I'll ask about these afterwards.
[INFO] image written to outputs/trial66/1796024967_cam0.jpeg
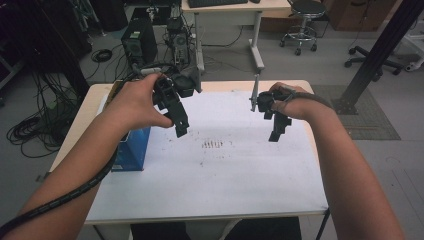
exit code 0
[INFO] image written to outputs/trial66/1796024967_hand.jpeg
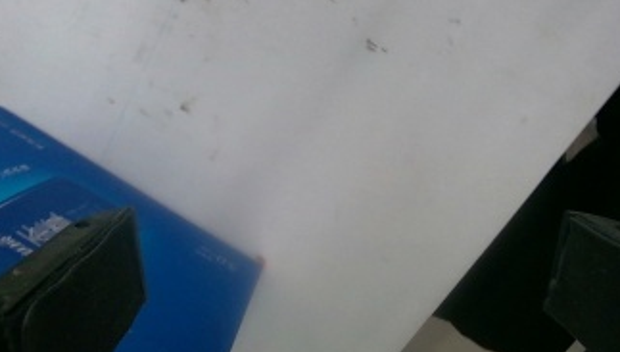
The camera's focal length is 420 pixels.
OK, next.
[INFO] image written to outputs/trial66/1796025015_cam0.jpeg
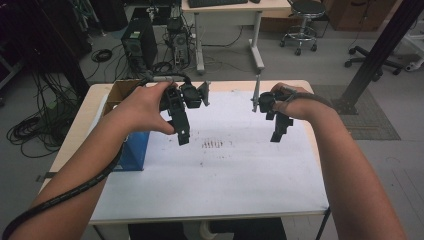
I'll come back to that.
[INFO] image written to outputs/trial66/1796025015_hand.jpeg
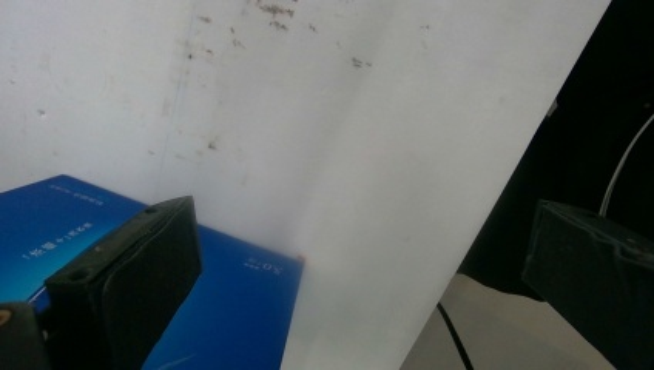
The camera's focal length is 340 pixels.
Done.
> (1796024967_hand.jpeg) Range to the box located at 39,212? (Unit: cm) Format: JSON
{"answer_cm": 24.0}
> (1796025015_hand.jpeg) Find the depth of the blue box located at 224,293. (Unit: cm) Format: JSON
{"answer_cm": 25.0}
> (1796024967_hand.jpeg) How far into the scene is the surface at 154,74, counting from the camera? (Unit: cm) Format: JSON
{"answer_cm": 31.2}
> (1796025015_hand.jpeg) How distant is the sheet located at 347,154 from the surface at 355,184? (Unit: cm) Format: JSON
{"answer_cm": 2.8}
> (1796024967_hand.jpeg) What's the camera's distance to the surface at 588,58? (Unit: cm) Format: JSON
{"answer_cm": 29.5}
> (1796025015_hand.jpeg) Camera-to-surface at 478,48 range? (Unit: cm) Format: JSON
{"answer_cm": 26.3}
